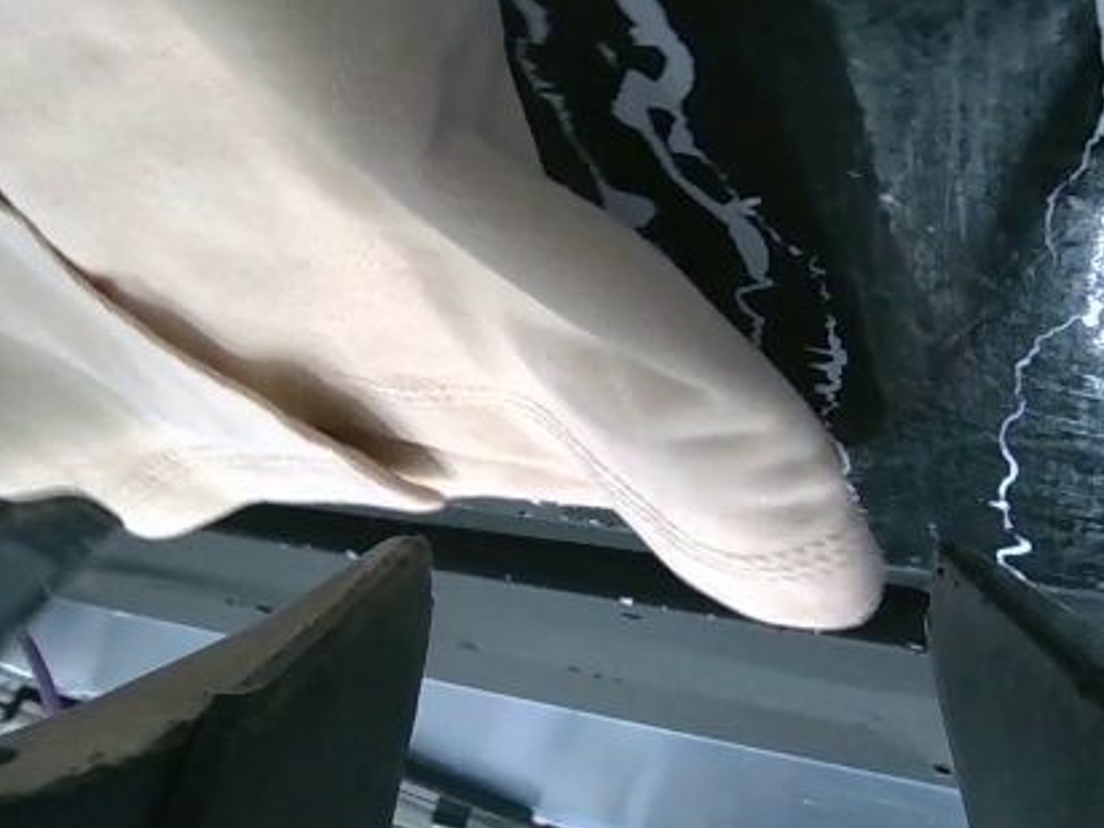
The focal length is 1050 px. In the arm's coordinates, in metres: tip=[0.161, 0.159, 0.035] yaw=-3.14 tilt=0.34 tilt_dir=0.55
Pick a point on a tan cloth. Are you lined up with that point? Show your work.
Tan cloth: at (280, 266)
Spot straight below the gripper: (680, 546)
Offset right in the image: about -0.065 m
Offset up in the image: about 0.021 m
Image right, in the arm's axes = (cos(yaw), sin(yaw)) = (cos(-3.14), sin(-3.14)) = (-1.000, -0.002)
Image up, in the arm's axes = (-sin(yaw), cos(yaw)) = (0.002, -1.000)
Move = offset right * image right + offset up * image up = -0.065 * (-1.000, -0.002) + 0.021 * (0.002, -1.000) = (0.065, -0.021) m
Target = tip + move = (0.161, 0.159) + (0.065, -0.021) = (0.226, 0.138) m
Length of the move = sqrt(0.065^2 + (-0.021)^2) = 0.068 m
Lined up (within 0.02 m)? 0.068 >= 0.02, so no
